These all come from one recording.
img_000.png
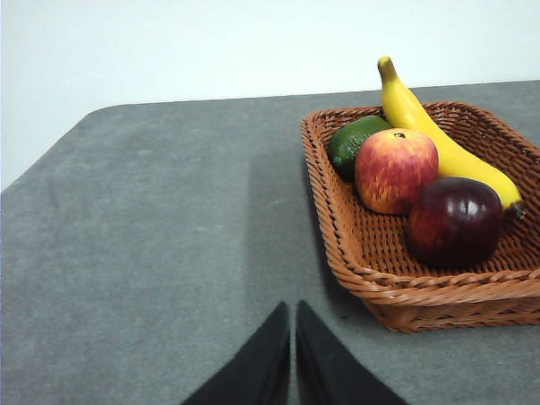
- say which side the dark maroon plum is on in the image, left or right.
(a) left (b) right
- (b)
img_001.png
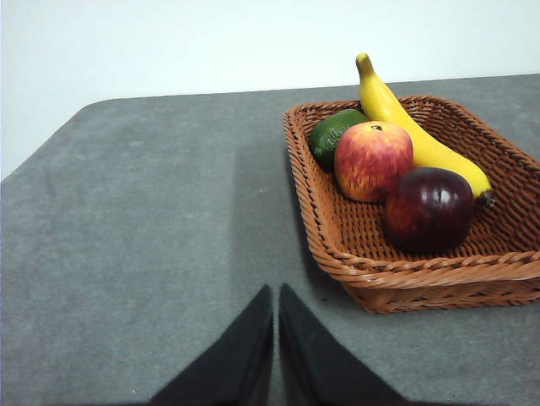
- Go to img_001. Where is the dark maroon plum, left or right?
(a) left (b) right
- (b)
